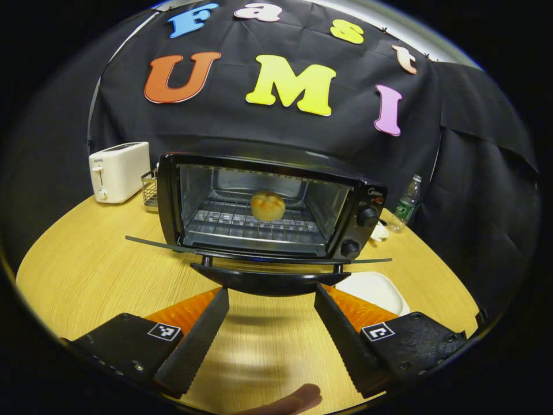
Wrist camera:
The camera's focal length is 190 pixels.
Question: Work out how far the spot at (150, 219) is from the camera's viewpoint. [cm] Round it. Tell me briefly.
Answer: Somewhere near 34 centimeters.

Question: At what distance from the camera does the spot at (383, 274) appear? [cm] Round it. Tell me briefly.
Answer: I'd estimate 30 centimeters.

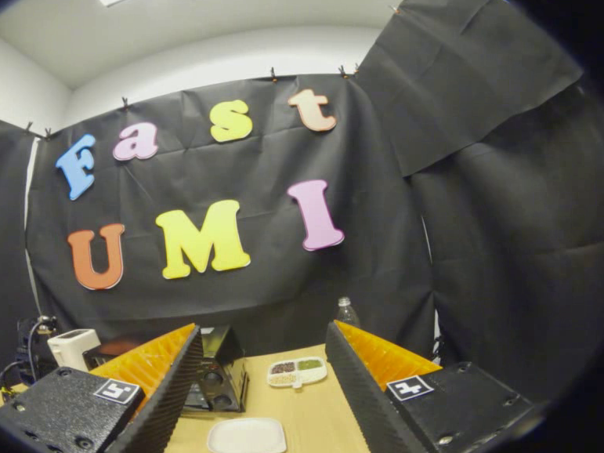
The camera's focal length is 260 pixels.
Question: Work out how far the spot at (334, 93) is from the camera's viewpoint. [cm] Round it. Tell me briefly.
Answer: Somewhere near 117 centimeters.

Question: At what distance from the camera does the spot at (383, 157) appear? [cm] Round it. Tell me briefly.
Answer: I'd estimate 110 centimeters.

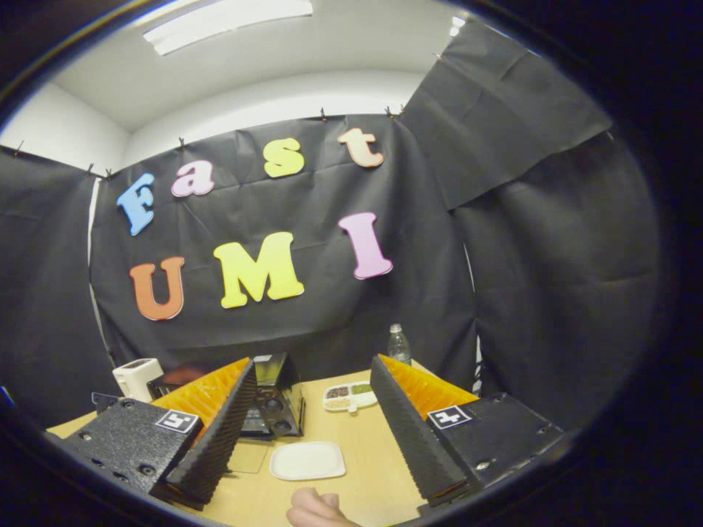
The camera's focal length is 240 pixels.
Question: Work out how far the spot at (144, 350) is from the camera's viewpoint. [cm] Round it. Tell me briefly.
Answer: Somewhere near 69 centimeters.

Question: At what distance from the camera does the spot at (217, 209) appear? [cm] Round it. Tell me briefly.
Answer: I'd estimate 89 centimeters.

